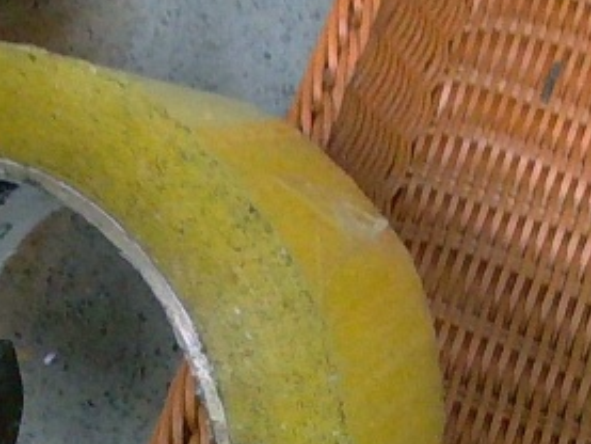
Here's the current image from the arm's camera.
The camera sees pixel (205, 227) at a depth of 4.0 inches.
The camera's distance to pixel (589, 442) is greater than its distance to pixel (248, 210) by 6.4 inches.
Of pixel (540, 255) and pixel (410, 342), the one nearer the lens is pixel (410, 342).
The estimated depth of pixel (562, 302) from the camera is 10.9 inches.
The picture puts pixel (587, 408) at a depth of 10.5 inches.
